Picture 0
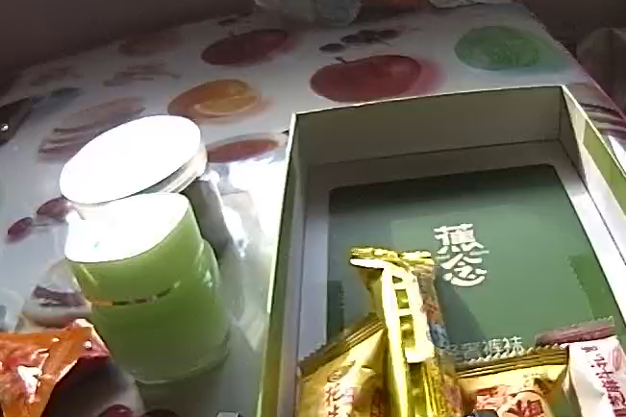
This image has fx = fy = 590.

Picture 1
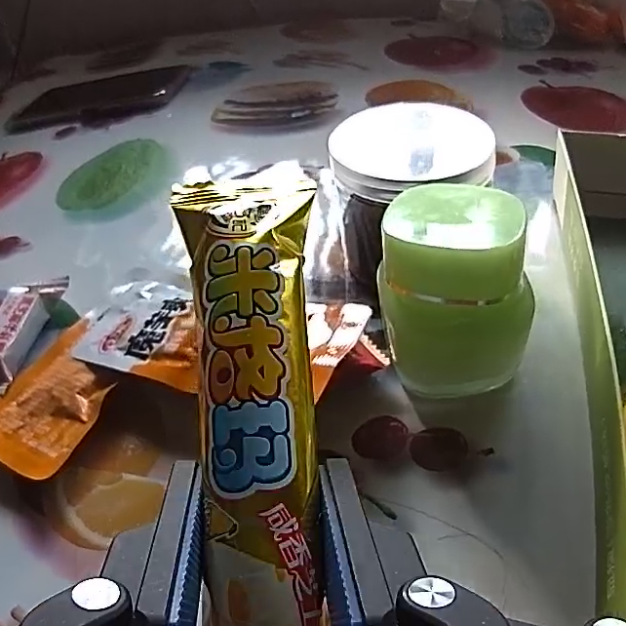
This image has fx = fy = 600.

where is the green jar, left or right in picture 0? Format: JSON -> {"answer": "left"}
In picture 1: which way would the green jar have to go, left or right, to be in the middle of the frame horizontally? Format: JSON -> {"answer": "left"}
